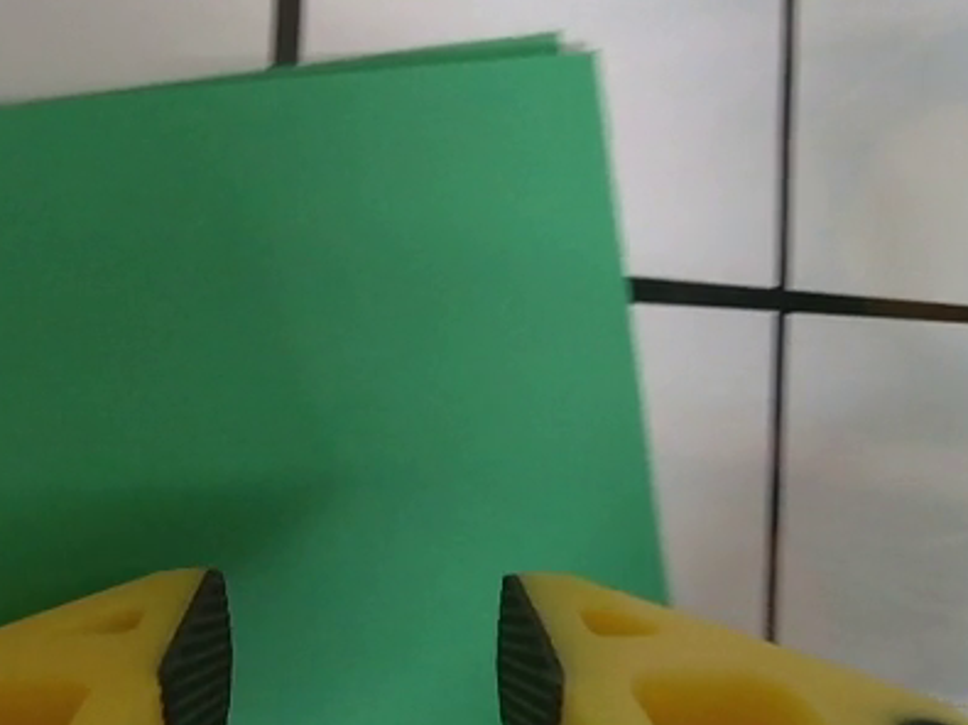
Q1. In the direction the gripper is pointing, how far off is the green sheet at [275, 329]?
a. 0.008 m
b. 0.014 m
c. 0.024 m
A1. c.

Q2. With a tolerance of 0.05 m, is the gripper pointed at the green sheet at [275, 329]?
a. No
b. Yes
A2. b.

